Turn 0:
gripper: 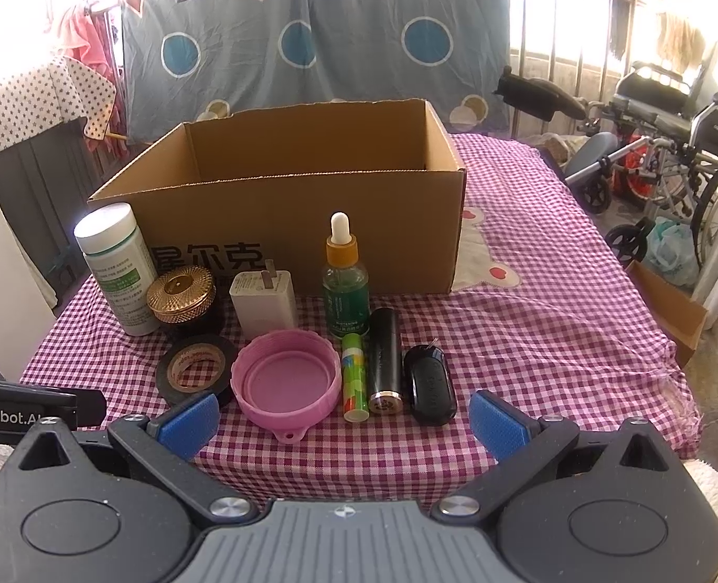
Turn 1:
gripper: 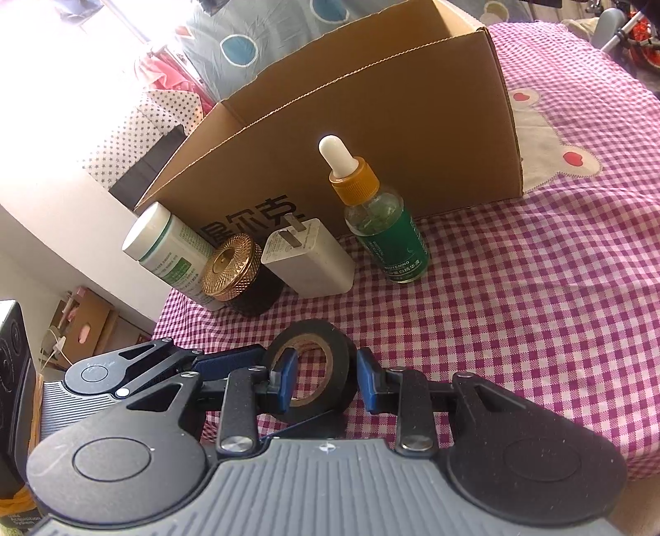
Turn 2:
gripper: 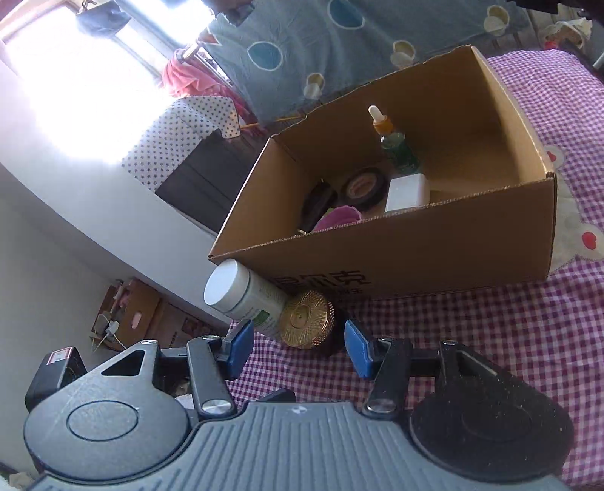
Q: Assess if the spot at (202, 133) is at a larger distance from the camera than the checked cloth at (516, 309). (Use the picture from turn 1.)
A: Yes.
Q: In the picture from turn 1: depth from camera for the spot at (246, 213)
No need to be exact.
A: 225 millimetres.
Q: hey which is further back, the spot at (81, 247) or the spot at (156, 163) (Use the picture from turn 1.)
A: The spot at (156, 163).
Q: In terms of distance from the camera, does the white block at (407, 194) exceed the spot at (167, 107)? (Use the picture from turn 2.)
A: No.
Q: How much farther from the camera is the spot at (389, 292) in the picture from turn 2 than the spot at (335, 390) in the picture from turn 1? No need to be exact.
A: 105 millimetres.
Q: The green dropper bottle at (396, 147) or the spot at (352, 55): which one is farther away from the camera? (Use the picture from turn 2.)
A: The spot at (352, 55).
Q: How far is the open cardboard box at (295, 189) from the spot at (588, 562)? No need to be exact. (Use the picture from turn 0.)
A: 256 millimetres.
